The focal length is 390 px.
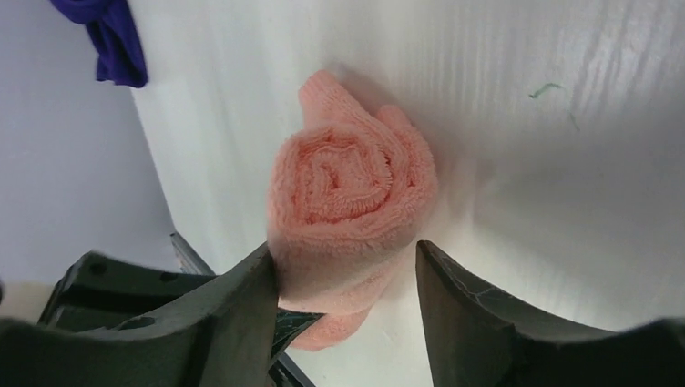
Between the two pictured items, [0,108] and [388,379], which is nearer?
[388,379]

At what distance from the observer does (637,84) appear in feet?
0.322

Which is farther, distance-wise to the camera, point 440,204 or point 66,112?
point 66,112

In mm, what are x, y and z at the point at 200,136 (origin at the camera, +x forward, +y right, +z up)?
(389, -138, 56)

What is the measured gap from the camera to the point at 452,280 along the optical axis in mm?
99

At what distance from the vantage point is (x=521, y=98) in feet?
0.406

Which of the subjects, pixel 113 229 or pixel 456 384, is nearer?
pixel 456 384

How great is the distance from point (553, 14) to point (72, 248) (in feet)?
2.466

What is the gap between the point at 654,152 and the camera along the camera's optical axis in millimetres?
100

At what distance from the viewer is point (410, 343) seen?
0.220 m

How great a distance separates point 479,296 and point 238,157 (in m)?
0.275

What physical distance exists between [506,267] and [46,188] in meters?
0.686

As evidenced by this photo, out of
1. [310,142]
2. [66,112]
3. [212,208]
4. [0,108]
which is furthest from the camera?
[66,112]

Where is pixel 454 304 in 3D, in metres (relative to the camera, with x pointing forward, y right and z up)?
(0.092, 0.027, -0.026)

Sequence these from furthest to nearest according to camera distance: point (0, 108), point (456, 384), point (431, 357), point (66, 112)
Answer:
point (66, 112) → point (0, 108) → point (431, 357) → point (456, 384)

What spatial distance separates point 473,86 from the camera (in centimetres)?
13.6

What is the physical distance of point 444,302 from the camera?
0.102 metres

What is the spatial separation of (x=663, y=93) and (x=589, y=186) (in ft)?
0.101

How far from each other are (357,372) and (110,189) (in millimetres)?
561

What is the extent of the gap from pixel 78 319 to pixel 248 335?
0.396 feet

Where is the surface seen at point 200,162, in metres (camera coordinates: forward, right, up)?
(0.419, -0.149, 0.032)

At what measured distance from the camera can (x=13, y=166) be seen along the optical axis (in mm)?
572

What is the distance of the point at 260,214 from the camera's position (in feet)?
1.102
